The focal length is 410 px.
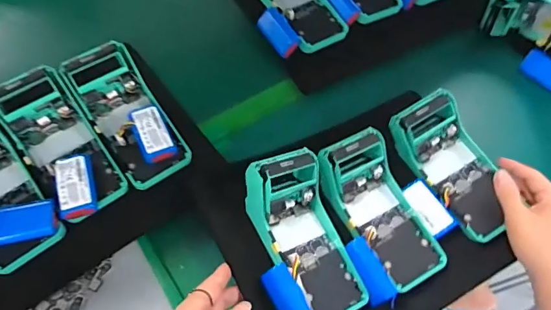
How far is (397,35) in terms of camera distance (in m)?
0.608

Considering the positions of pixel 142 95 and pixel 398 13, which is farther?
pixel 398 13

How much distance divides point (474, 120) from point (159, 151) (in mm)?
501

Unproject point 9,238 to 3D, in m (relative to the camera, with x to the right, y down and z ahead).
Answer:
(-0.263, 0.082, 0.400)

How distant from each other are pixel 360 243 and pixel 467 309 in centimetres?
97.9

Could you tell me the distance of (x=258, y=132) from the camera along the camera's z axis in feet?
1.715

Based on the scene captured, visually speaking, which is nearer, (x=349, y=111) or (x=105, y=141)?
(x=105, y=141)

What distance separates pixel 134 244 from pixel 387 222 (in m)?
0.286

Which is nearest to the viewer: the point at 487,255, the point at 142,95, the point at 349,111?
the point at 487,255

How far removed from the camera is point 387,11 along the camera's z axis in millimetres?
601

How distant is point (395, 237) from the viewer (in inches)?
18.10

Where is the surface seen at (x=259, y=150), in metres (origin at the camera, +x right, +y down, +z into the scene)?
(-0.020, -0.006, 0.508)

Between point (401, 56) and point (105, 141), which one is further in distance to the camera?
point (401, 56)

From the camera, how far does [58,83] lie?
45.8 centimetres

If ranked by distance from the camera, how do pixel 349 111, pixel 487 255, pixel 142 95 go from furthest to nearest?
1. pixel 349 111
2. pixel 142 95
3. pixel 487 255

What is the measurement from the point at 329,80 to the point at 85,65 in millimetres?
317

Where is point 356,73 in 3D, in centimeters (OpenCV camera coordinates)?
(11.8, -11.8, 59.0)

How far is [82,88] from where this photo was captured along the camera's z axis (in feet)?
1.521

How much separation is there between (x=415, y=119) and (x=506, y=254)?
18.1cm

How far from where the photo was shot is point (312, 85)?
22.61 inches

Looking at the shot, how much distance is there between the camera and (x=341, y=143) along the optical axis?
0.447 meters

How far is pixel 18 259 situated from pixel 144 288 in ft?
0.414

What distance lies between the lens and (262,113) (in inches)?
21.12
